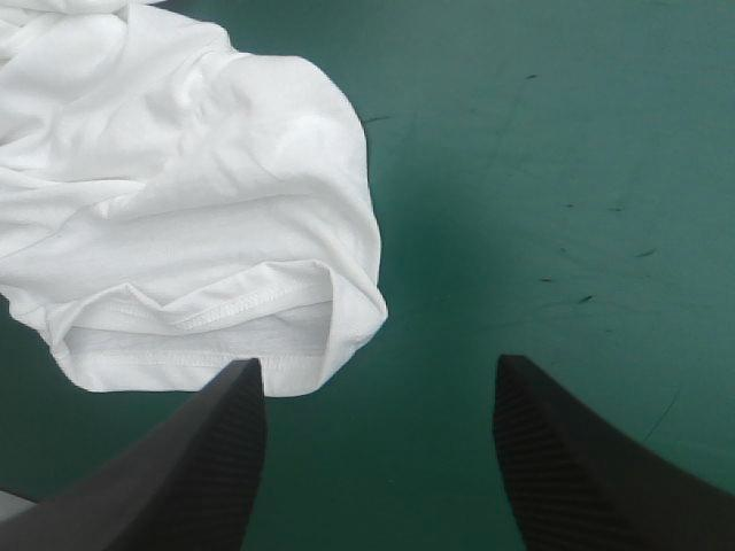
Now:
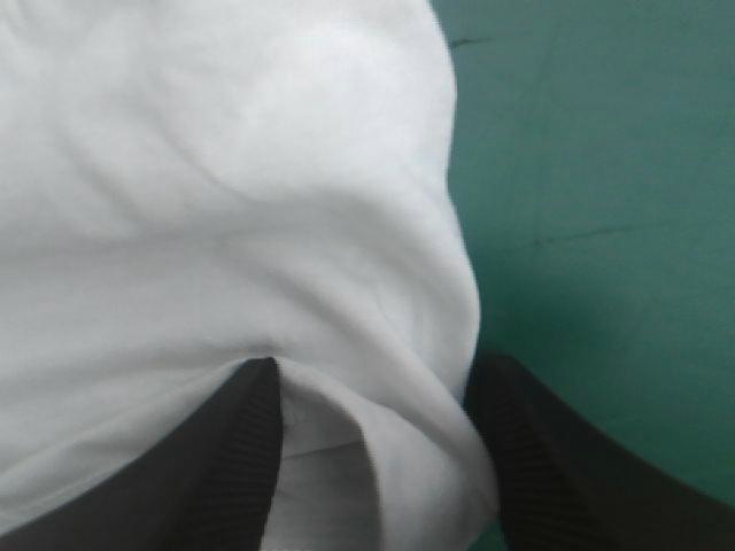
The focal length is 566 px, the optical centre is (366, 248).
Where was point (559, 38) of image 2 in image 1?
[408, 134]
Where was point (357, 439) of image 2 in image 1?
[331, 303]
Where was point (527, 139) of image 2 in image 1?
[399, 173]
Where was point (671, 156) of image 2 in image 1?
[459, 180]
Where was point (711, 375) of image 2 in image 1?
[489, 278]
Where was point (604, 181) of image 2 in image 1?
[432, 190]
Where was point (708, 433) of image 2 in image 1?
[492, 307]
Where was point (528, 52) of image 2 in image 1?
[397, 139]
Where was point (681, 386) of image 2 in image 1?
[476, 283]
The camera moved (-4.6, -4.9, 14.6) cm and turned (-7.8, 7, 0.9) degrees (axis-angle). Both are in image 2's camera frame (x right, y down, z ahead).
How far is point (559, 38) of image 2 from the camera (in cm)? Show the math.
In image 1: (408, 134)
Lens distortion: small
Without the rotation = (408, 134) rotated by (7.8, -7, -0.9) degrees = (336, 51)
Disparity in x = 336 - 559 = -223 px
Pixels from centre = 336 - 366 = -30 px
Depth = (focal length * move right - pixels from centre * move ahead) / disparity = (566 * (-4.6) - (-30) * 14.6) / (-223) = (-2603.6 - (-438)) / (-223) = -2165.6 / (-223) = 9.7 cm
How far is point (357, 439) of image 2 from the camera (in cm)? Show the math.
In image 1: (331, 303)
Lens distortion: small
Without the rotation = (331, 303) rotated by (7.8, -7, -0.9) degrees = (261, 227)
Disparity in y = 227 - 439 = -212 px
Pixels from centre = 227 - 248 = -21 px
Depth = (focal length * move down - pixels from centre * move ahead) / disparity = (566 * (-4.9) - (-21) * 14.6) / (-212) = (-2773.4 - (-306.6)) / (-212) = -2466.8 / (-212) = 11.6 cm
